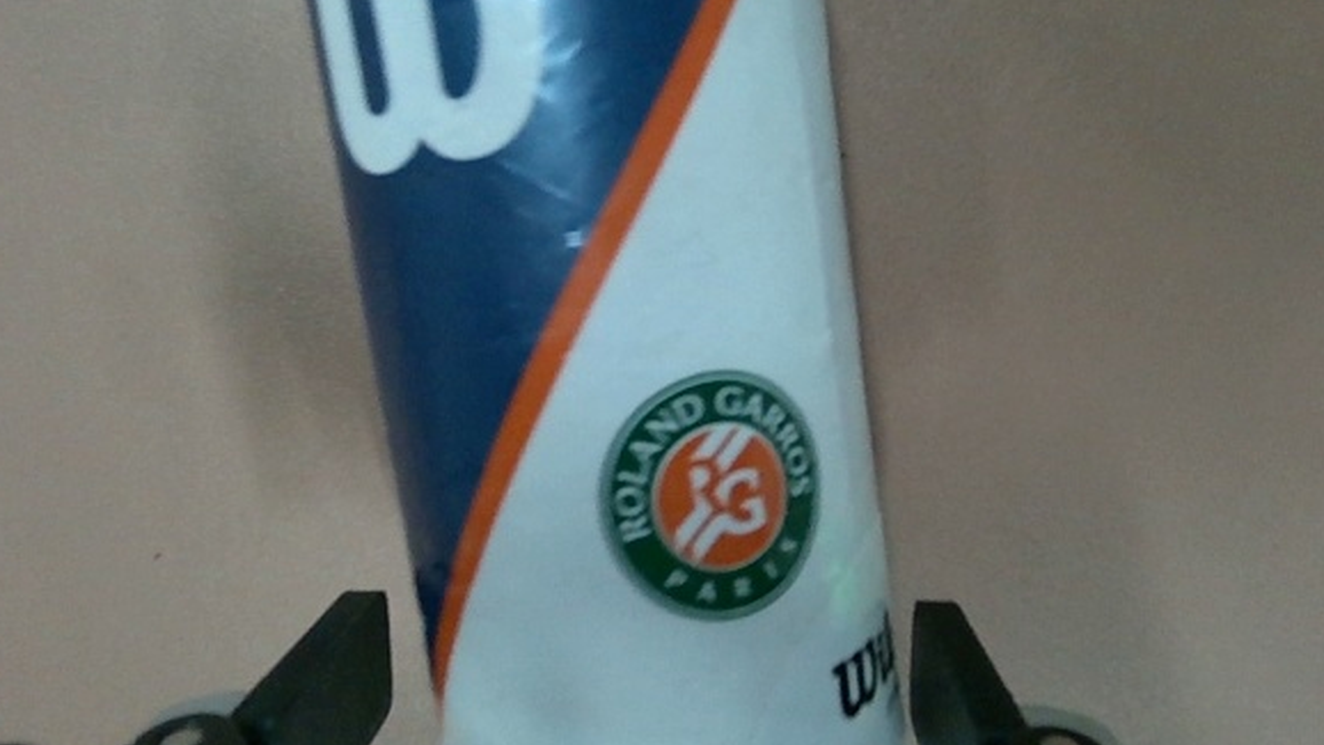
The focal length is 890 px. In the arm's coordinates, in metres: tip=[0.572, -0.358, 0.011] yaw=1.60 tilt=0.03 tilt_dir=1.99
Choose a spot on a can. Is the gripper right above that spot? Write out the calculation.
Can: pixel (601, 308)
Going straight down, the gripper lands at: (652, 650)
Offset right in the picture ≈ -0.002 m
Offset up in the picture ≈ 0.067 m
Picture right, in the arm's axes = (cos(yaw), sin(yaw)) = (cos(1.60), sin(1.60)) = (-0.029, 1.000)
Picture up, in the arm's axes = (-sin(yaw), cos(yaw)) = (-1.000, -0.029)
Move = offset right · picture right + offset up · picture up = -0.002 · (-0.029, 1.000) + 0.067 · (-1.000, -0.029) = (-0.067, -0.004) m
Target = tip + move = (0.572, -0.358) + (-0.067, -0.004) = (0.505, -0.362) m
Length of the move = √((-0.067)² + (-0.004)²) = 0.067 m
Lined up (within 0.02 m)? 0.067 ≥ 0.02, so no
